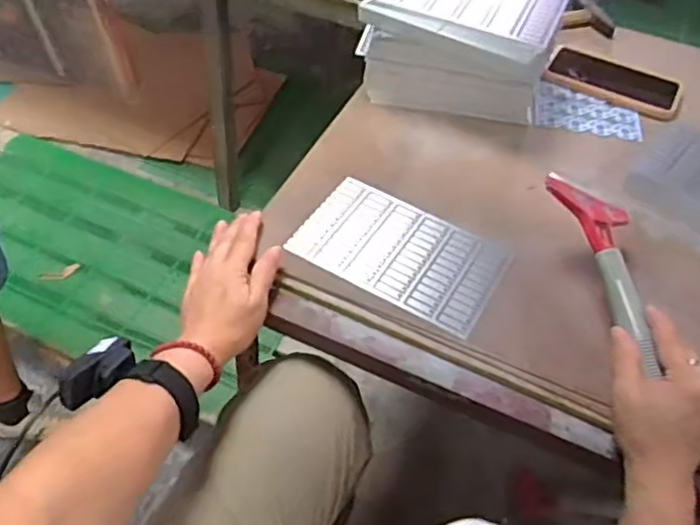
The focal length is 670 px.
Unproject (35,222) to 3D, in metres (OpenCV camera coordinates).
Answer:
(-0.720, -0.092, 1.500)

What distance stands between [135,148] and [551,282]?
4.614ft

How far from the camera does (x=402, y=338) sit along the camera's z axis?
591 millimetres

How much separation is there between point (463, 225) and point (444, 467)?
56.2 cm

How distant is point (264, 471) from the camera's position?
0.570 m

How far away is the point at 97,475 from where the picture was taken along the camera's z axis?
412 mm

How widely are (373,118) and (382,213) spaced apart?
0.150 m

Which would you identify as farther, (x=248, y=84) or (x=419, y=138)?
(x=248, y=84)

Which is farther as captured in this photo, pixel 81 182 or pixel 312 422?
pixel 81 182

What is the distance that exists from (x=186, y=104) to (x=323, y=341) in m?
1.257

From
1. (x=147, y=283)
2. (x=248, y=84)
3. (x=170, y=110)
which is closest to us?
(x=147, y=283)

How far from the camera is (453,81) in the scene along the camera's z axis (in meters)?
0.732

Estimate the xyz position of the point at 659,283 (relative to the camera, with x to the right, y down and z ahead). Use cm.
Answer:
(33.1, 2.3, 72.4)

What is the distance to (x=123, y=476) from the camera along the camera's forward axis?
1.394 ft

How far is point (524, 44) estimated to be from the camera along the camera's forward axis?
687 mm

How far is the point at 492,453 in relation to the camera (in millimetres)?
1039

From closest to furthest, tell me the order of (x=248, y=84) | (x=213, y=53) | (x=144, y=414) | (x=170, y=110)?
(x=144, y=414)
(x=213, y=53)
(x=170, y=110)
(x=248, y=84)

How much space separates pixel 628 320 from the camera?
1.805 feet

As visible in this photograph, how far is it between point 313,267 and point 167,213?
960mm

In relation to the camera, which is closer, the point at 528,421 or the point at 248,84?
the point at 528,421

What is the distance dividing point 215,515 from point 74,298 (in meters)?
0.979

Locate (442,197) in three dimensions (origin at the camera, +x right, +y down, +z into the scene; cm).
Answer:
(9.9, -7.0, 71.6)

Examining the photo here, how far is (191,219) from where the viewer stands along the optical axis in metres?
1.473
